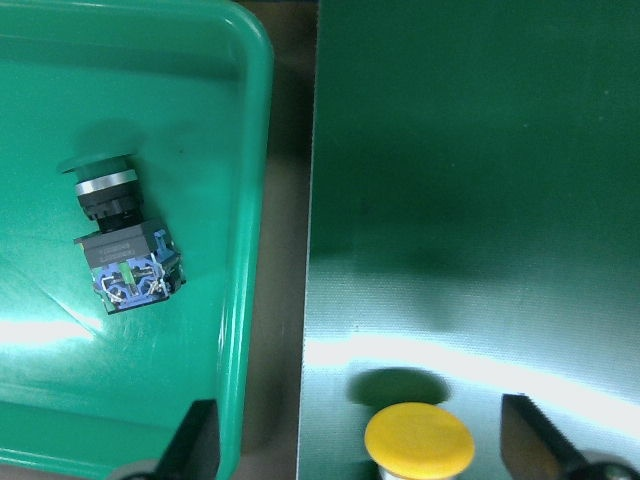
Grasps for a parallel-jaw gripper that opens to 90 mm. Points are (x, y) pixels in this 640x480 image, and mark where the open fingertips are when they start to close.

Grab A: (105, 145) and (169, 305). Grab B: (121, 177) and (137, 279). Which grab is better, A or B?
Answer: A

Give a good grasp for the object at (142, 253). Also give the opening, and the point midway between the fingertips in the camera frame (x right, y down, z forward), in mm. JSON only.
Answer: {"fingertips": [[102, 147], [158, 307]], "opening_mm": 88, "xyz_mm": [-100, -6, 245]}

